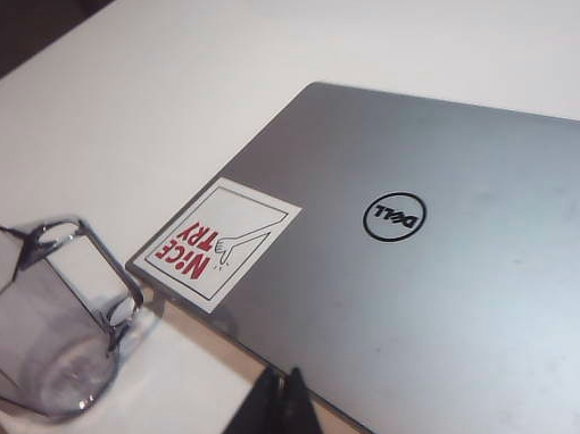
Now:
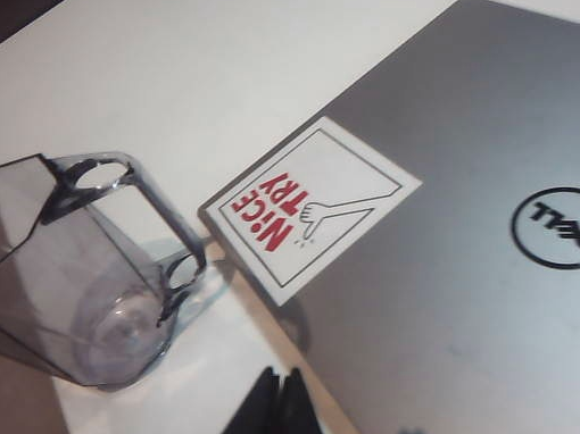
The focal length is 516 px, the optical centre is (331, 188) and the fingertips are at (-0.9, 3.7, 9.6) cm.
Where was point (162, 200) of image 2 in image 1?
[107, 248]
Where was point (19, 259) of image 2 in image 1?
[4, 300]
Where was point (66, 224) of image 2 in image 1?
[33, 273]
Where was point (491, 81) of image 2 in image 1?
[338, 135]
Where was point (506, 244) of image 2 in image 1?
[362, 234]
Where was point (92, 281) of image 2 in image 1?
[48, 327]
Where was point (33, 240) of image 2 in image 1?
[16, 283]
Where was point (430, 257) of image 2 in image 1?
[314, 254]
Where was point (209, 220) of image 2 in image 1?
[138, 270]
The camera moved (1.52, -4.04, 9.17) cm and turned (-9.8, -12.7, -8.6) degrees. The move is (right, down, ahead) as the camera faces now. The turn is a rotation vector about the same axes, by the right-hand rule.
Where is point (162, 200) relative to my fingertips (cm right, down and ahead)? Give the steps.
In image 1: (107, 248)
Lens distortion: small
Corrected for the turn = (107, 248) rotated by (9.8, 12.7, 8.6) degrees = (233, 135)
Shift in x = 233 - 162 = 71 px
Pixels from centre = 233 - 331 = -98 px
Depth = (focal length * move right - pixels from centre * move ahead) / shift = (516 * 1.52 - (-98) * 9.17) / 71 = (784.32 - (-898.66)) / 71 = 1682.98 / 71 = 23.7 cm
Right of the camera = (x - centre x) * depth / focal length = (162 - 331) * 23.7 / 516 = -7.8 cm
Down from the camera = (y - centre y) * depth / focal length = (200 - 188) * 23.7 / 516 = 0.6 cm
From the fingertips = (right, down, depth) - fingertips = (-7.8, 0.6, 23.7) - (-0.9, 3.7, 9.6) = (-6.9, -3.1, 14.1) cm
Would the fingertips close on that exact spot? no
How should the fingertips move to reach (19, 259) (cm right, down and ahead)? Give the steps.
In image 1: (4, 300)
Lens distortion: small
Corrected for the turn = (4, 300) rotated by (9.8, 12.7, 8.6) degrees = (145, 167)
Shift in x = 145 - 19 = 126 px
Pixels from centre = 145 - 331 = -186 px
Depth = (focal length * move right - pixels from centre * move ahead) / shift = (516 * 1.52 - (-186) * 9.17) / 126 = (784.32 - (-1705.62)) / 126 = 2489.94 / 126 = 19.8 cm
Right of the camera = (x - centre x) * depth / focal length = (19 - 331) * 19.8 / 516 = -12.0 cm
Down from the camera = (y - centre y) * depth / focal length = (259 - 188) * 19.8 / 516 = 2.7 cm
From the fingertips = (right, down, depth) - fingertips = (-12.0, 2.7, 19.8) - (-0.9, 3.7, 9.6) = (-11.1, -1.0, 10.2) cm
Would the fingertips close on that exact spot? no
